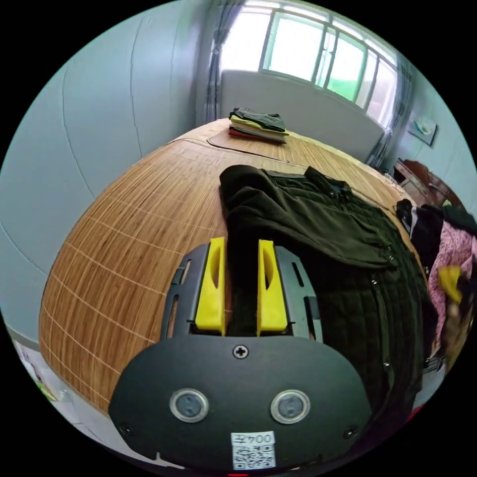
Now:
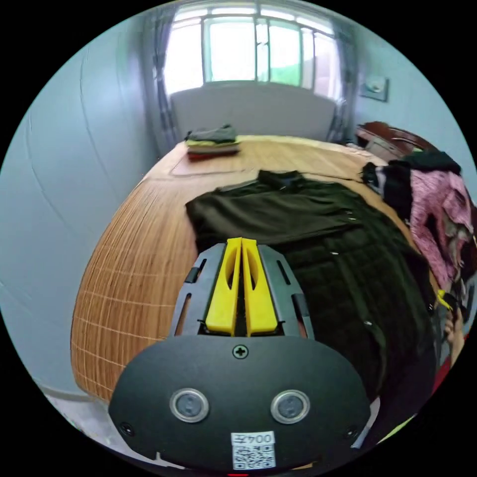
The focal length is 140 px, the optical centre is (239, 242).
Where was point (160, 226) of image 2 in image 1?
[185, 191]
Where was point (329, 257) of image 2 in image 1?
[369, 285]
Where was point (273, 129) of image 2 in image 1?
[316, 135]
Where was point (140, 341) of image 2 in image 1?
[123, 332]
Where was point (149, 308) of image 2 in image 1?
[146, 292]
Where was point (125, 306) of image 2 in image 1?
[114, 279]
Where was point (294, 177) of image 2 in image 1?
[342, 187]
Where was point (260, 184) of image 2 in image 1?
[307, 181]
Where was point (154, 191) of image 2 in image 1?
[186, 152]
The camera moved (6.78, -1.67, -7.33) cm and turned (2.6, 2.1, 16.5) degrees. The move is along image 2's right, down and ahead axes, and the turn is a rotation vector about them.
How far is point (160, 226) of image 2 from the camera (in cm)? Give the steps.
In image 1: (185, 191)
Lens distortion: too large to triangulate
Depth by eye ≈ 37.4 cm
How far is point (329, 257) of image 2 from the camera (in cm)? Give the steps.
In image 1: (369, 285)
Lens distortion: too large to triangulate
Depth by eye ≈ 29.1 cm
